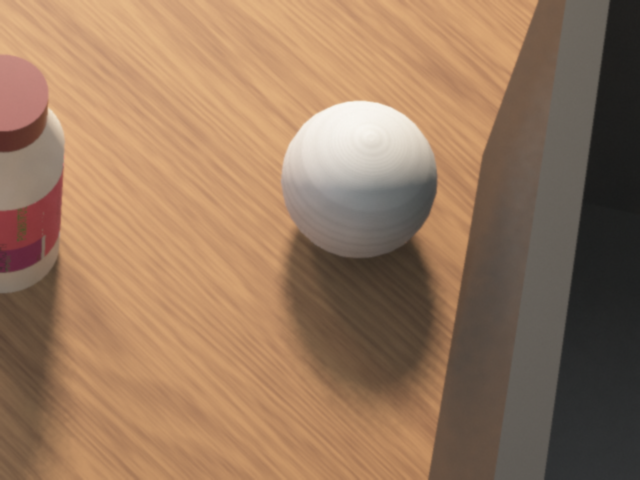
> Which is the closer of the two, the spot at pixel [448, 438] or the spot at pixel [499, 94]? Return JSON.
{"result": "spot at pixel [448, 438]"}
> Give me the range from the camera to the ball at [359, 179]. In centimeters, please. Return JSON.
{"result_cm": 76.3}
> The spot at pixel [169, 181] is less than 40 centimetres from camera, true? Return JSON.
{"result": false}
